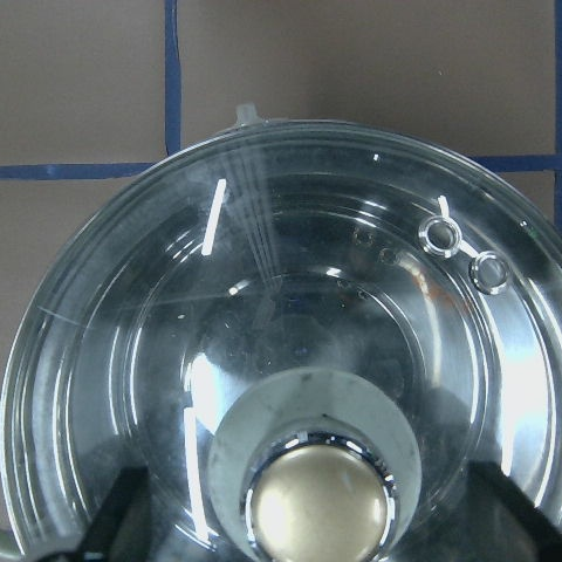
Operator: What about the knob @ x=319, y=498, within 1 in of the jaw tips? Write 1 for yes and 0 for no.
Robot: 1
